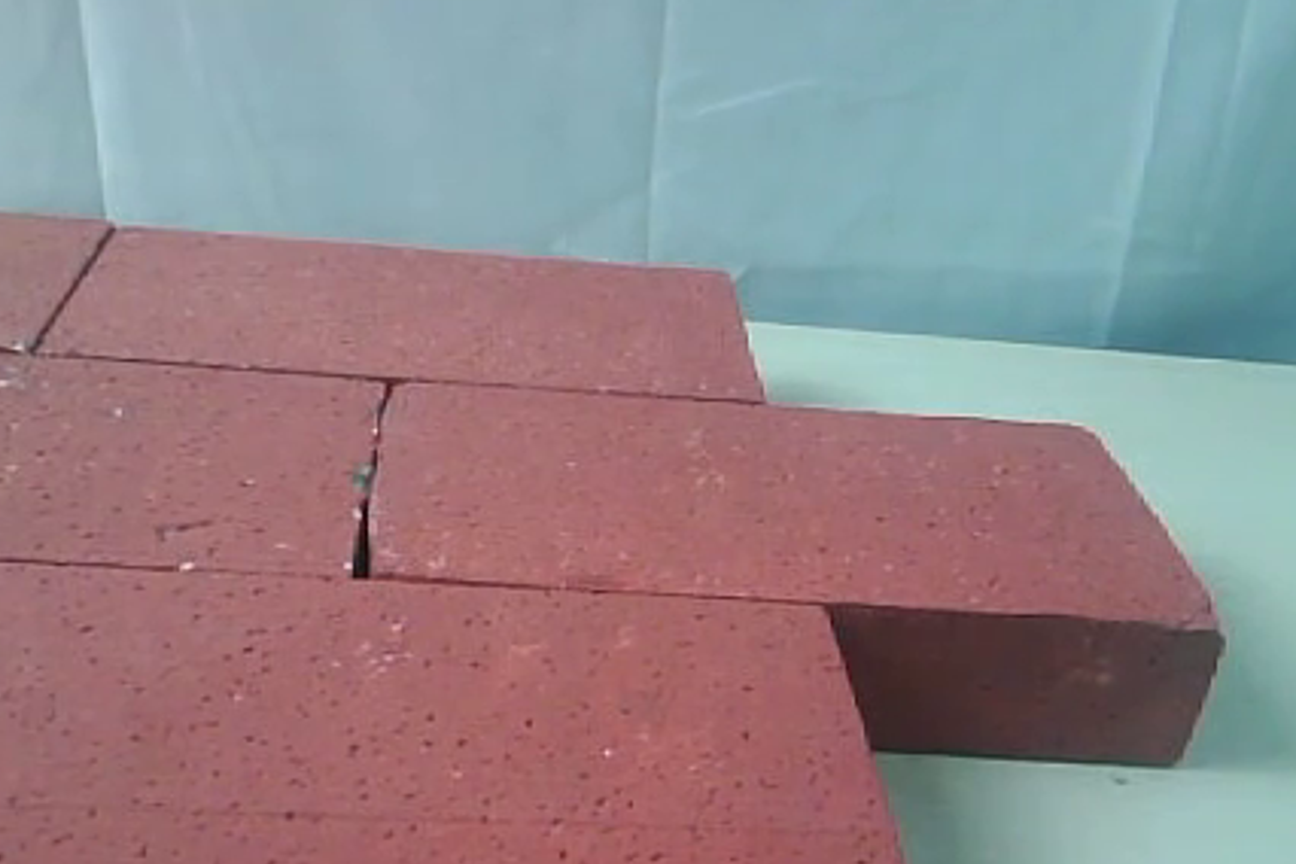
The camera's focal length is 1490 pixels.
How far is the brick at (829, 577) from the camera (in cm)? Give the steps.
Actual size ≈ 23.0 cm
Edges: (372, 547), (1210, 603)
Size in pixels = √((1210 - 372)² + (603 - 547)²) = 840 px
Distance = focal length × actual size / size in pixels = 1490 × 23.0 / 840 = 40.8 cm
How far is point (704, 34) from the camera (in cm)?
64.5
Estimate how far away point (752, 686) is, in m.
0.367
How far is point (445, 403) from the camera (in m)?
0.477
